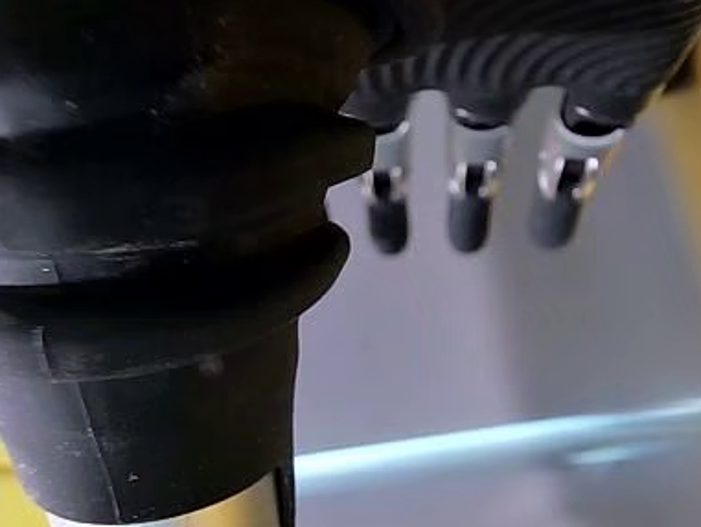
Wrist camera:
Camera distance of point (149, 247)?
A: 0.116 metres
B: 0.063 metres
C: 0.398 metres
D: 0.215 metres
B
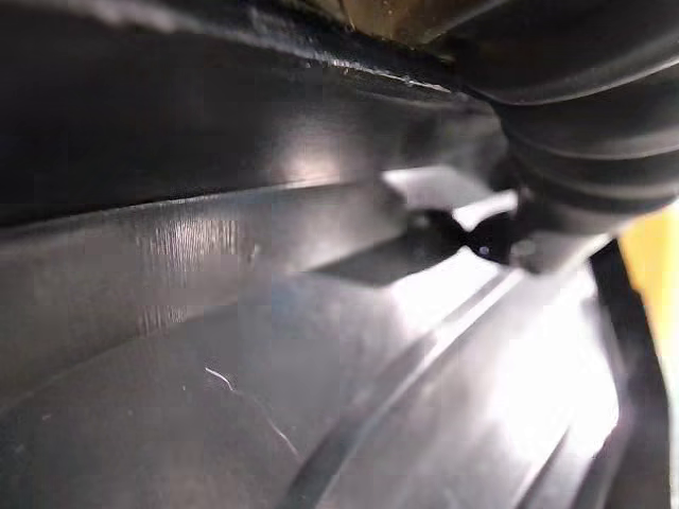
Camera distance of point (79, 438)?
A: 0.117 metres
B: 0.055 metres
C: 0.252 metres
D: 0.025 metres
B
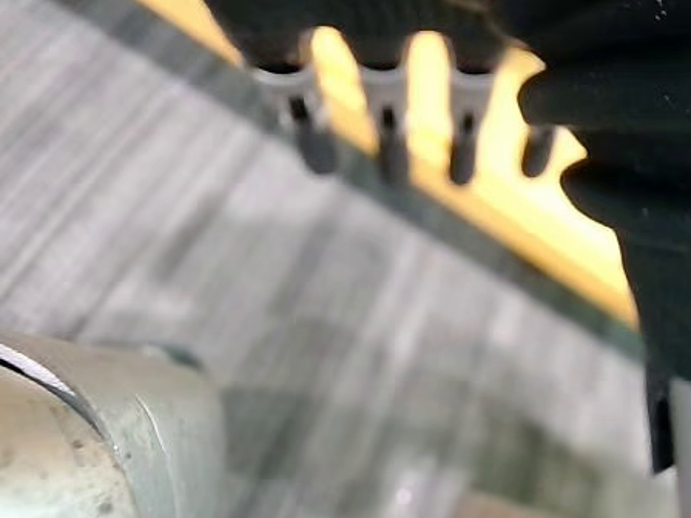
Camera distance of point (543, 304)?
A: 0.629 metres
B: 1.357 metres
A
